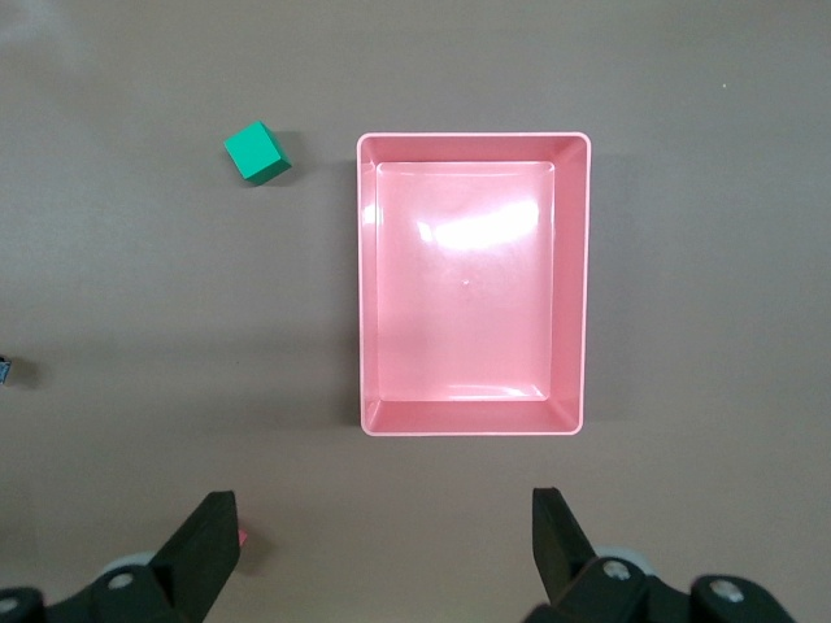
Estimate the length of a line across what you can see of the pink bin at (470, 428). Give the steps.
Real size ≈ 32.6 cm
Opposite edges: (473, 134), (473, 435)
Apparent size = 435 − 134 = 301 px
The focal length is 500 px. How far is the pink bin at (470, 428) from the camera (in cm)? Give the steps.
Depth = focal length × real size / apparent size = 500 × 32.6 / 301 = 54.2 cm
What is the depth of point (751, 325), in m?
0.626
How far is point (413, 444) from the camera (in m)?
0.650
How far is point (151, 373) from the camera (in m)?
0.644
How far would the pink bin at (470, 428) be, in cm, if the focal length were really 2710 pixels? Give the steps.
Depth = focal length × real size / apparent size = 2710 × 32.6 / 301 = 293.5 cm
